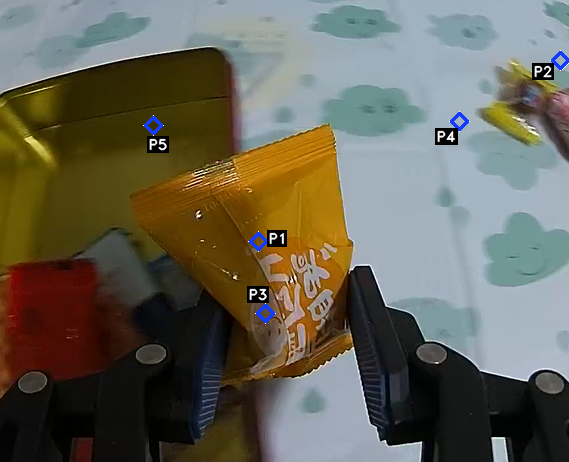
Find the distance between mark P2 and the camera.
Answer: 10.5 inches
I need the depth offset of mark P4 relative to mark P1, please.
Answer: 6.1 inches
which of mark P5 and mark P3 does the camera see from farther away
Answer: Mark P5
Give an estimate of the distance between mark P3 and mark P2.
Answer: 13.3 inches
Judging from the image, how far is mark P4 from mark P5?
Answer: 8.2 inches
